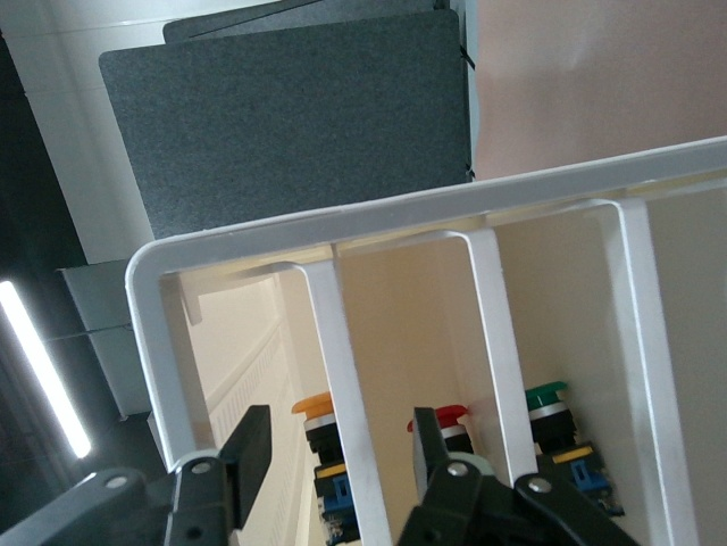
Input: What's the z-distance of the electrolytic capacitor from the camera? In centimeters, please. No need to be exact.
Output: I don't see any electrolytic capacitor in this image.
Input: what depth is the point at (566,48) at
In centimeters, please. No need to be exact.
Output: 36 cm.
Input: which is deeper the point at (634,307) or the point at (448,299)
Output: The point at (448,299).
